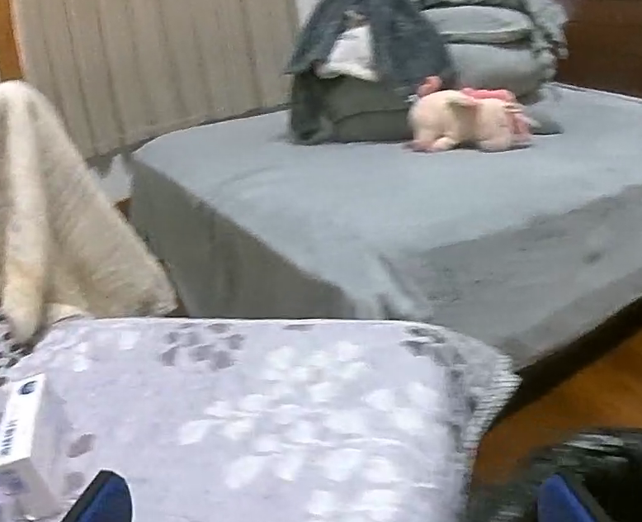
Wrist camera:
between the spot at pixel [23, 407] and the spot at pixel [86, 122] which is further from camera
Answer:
The spot at pixel [86, 122]
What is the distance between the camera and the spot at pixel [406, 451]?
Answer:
0.300 m
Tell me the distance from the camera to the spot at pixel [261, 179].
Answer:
1.141 m
